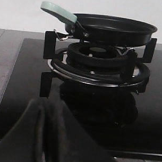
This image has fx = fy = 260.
Q1. depth of pixel (10, 112)
A1. approx. 30.9 cm

Q2. What distance separates pixel (10, 112) from pixel (62, 83)?
A2. approx. 11.6 cm

Q3. Checking: how far is pixel (93, 99) from pixel (1, 34)?
A3. approx. 38.9 cm

Q4. Estimate how far pixel (39, 19) lies from pixel (125, 72) in the physical scene.
A4. approx. 39.2 cm

